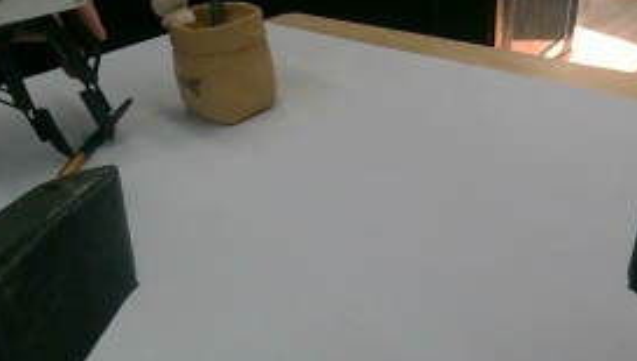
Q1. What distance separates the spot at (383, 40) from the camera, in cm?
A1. Around 58.0 cm.

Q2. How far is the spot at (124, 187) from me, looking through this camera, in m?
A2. Around 0.344 m.

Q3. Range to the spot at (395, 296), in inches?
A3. Around 8.7 in.

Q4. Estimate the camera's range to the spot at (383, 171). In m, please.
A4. Around 0.314 m.

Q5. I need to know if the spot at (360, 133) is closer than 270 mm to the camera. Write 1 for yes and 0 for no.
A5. 0

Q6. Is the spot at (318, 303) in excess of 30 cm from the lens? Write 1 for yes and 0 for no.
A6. 0

